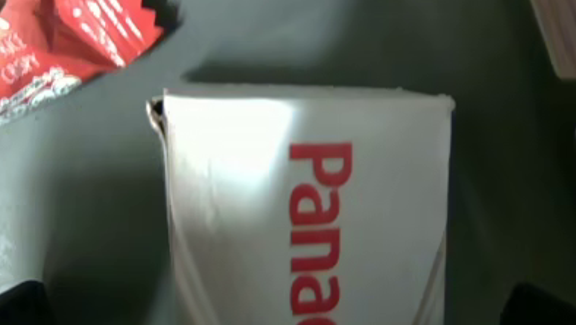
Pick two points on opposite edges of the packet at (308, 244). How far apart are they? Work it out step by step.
Real size ~ 4.7 cm
Endpoints: (171, 244), (443, 244)
Size in the image = 443 - 171 = 272 px
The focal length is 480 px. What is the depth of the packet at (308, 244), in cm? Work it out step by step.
Depth = focal length * real size / size in the image = 480 * 4.7 / 272 = 8.3 cm
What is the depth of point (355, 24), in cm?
10.2
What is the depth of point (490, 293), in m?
0.11
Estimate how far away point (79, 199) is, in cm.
9.5
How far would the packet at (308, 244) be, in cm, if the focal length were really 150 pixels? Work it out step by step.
Depth = focal length * real size / size in the image = 150 * 4.7 / 272 = 2.6 cm
